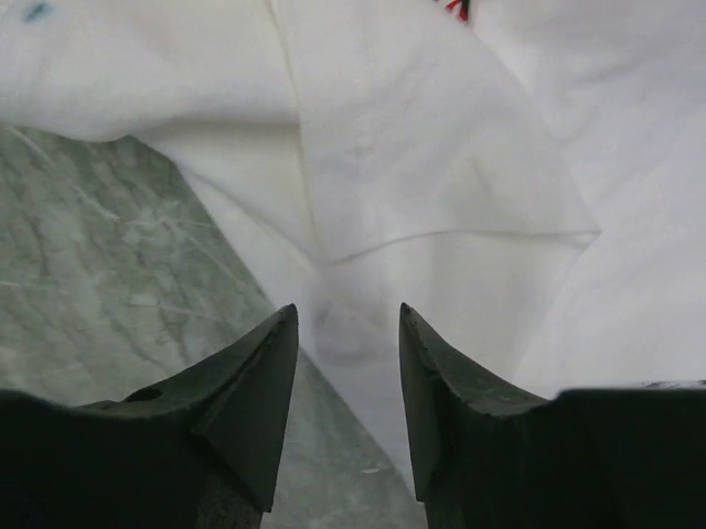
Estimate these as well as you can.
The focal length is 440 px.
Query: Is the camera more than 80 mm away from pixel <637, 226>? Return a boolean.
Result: True
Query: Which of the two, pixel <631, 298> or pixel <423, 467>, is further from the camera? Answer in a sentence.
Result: My answer is pixel <631, 298>.
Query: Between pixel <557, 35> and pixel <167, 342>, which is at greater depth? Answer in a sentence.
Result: Pixel <167, 342> is the farther one.
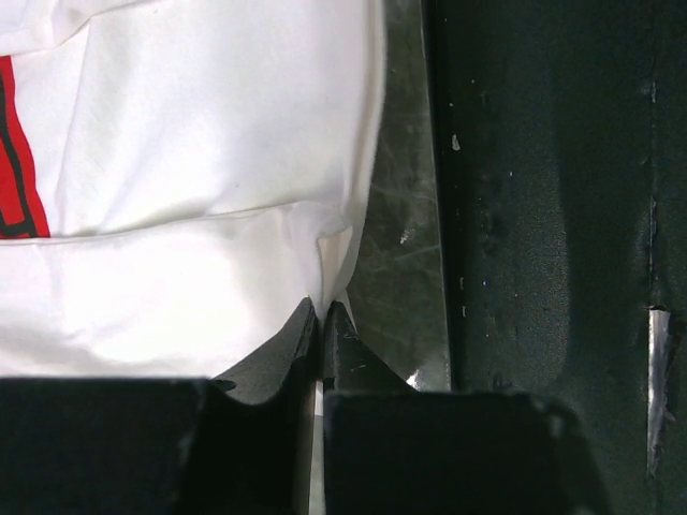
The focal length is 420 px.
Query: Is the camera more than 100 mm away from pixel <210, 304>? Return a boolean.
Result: True
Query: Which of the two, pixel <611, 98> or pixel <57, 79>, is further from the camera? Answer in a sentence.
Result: My answer is pixel <57, 79>.
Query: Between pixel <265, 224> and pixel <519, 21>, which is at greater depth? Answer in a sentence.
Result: Pixel <265, 224> is the farther one.
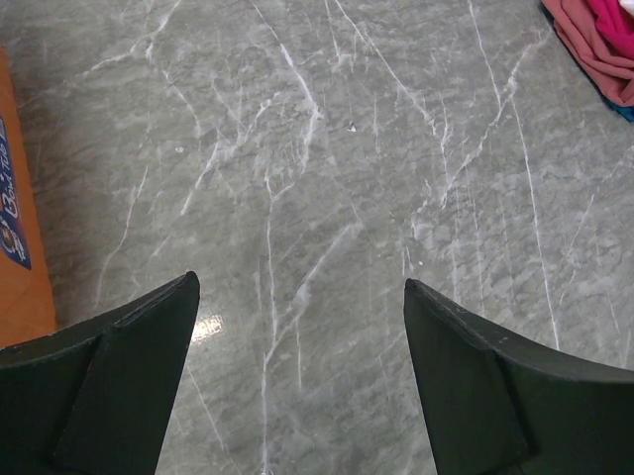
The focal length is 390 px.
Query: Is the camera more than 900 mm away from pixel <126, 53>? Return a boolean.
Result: False
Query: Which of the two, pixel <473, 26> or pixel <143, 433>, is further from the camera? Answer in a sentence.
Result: My answer is pixel <473, 26>.
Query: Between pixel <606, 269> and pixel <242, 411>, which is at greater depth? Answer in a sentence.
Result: Pixel <606, 269> is the farther one.
